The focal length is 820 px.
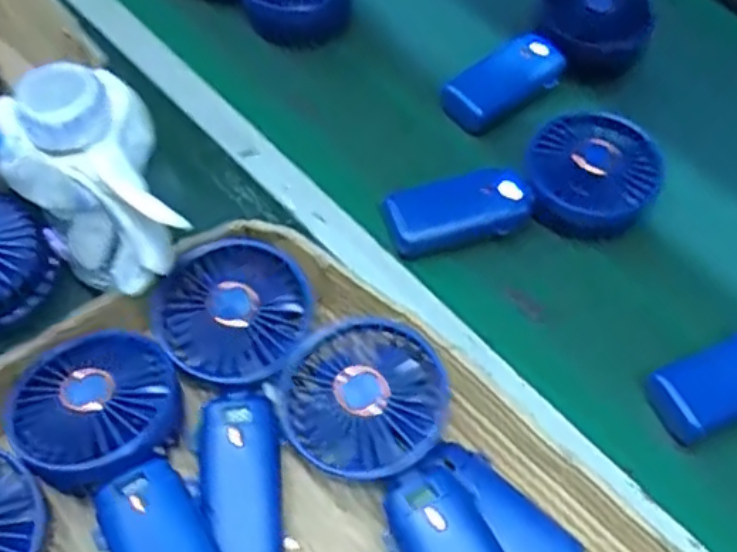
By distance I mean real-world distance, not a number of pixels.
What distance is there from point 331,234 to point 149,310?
152mm

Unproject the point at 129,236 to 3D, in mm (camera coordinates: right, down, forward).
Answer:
(-124, -20, 419)

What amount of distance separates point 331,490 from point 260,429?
51 millimetres

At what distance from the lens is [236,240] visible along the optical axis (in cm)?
47.0

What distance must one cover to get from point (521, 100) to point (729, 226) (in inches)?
7.56

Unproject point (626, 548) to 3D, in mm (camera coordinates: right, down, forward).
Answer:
(133, 141, 422)

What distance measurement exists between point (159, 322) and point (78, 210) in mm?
80

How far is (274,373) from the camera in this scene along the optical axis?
0.45m

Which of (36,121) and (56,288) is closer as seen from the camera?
(36,121)

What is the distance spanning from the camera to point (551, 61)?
2.040 feet

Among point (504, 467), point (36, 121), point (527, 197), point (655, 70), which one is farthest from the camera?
point (655, 70)

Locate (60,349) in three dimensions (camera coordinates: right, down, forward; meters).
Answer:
(-0.167, 0.040, 0.435)

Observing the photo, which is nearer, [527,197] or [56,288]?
[56,288]

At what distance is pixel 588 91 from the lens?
0.66 m

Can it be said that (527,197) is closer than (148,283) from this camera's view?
No

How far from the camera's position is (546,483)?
0.44 metres

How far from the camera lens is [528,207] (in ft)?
1.78

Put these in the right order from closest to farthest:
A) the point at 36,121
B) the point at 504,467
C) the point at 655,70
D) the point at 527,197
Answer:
the point at 36,121
the point at 504,467
the point at 527,197
the point at 655,70

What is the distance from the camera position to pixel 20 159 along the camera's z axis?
39.9 cm

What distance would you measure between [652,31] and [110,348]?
457 mm

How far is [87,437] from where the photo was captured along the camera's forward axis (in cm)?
41.3

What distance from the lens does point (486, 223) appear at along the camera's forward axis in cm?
53.8

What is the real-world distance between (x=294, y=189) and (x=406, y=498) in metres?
0.24
